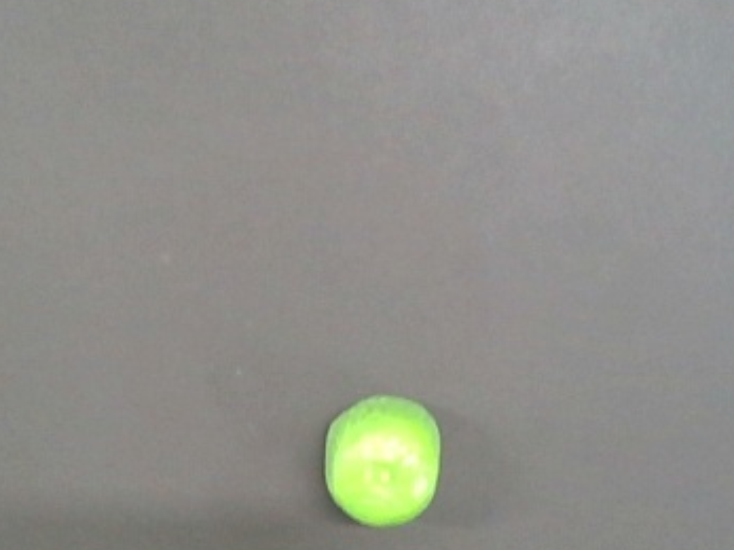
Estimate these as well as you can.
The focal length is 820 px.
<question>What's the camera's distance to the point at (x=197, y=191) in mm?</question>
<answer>Looks like 515 mm.</answer>
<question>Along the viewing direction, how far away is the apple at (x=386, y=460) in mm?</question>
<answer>454 mm or so.</answer>
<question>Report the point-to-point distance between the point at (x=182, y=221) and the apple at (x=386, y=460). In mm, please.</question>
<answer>I'd say 197 mm.</answer>
